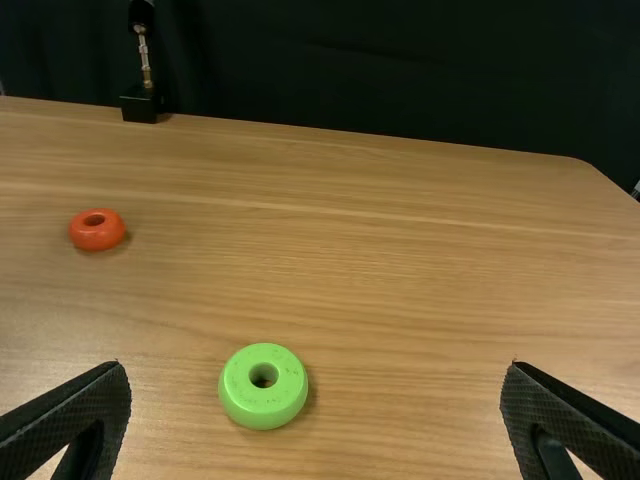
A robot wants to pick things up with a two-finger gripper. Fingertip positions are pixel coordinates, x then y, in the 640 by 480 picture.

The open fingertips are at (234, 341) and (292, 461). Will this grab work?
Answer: Yes

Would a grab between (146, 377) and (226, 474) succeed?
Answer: No

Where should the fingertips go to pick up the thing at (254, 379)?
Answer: [[201, 391], [323, 394]]

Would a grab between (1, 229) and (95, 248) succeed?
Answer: No

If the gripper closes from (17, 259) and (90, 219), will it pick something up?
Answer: No

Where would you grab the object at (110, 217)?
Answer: [[57, 245], [138, 227]]

